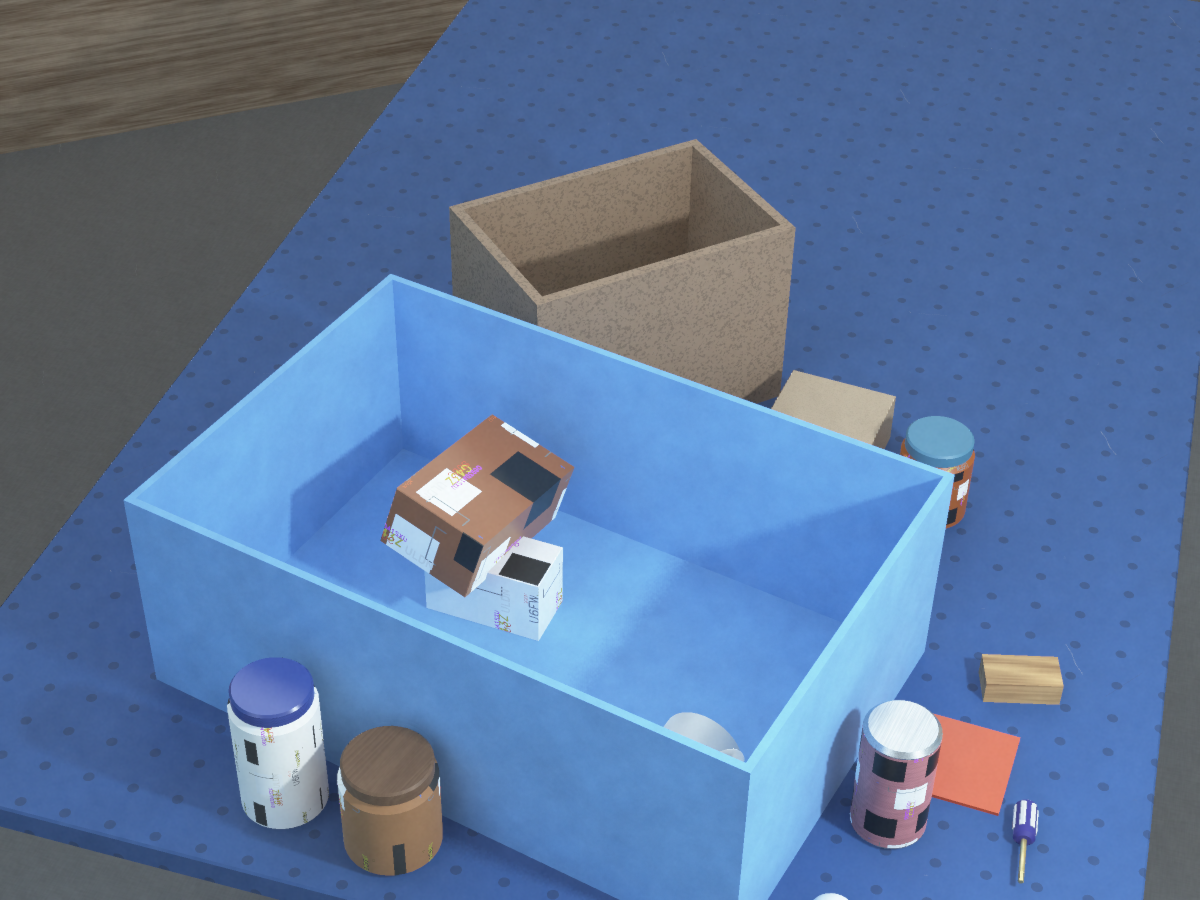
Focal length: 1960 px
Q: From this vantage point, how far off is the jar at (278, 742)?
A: 1.61 m
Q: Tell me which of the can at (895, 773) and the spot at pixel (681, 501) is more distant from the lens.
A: the spot at pixel (681, 501)
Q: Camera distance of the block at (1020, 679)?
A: 1.80 m
